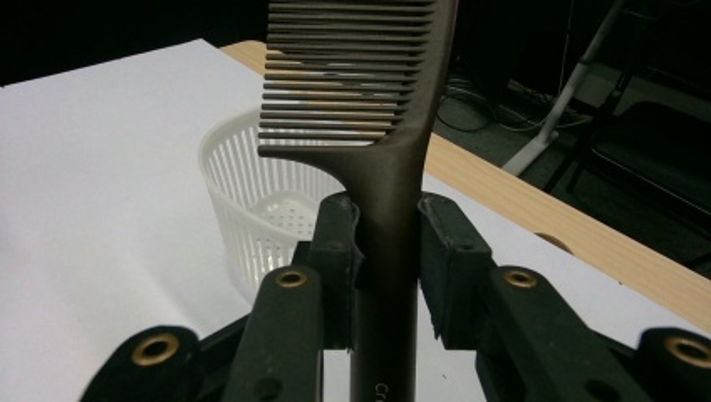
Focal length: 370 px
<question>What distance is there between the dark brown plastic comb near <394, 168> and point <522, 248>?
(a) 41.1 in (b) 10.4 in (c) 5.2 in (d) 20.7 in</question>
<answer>(b) 10.4 in</answer>
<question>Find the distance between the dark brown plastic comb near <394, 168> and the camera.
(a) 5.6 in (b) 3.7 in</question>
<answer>(b) 3.7 in</answer>
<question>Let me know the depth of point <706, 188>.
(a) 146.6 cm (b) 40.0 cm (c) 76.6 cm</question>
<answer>(c) 76.6 cm</answer>
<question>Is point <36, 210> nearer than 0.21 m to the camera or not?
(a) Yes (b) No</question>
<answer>(b) No</answer>
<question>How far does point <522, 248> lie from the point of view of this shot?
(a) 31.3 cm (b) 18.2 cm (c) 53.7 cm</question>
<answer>(a) 31.3 cm</answer>
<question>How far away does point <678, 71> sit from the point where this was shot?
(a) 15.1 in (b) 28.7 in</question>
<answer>(b) 28.7 in</answer>
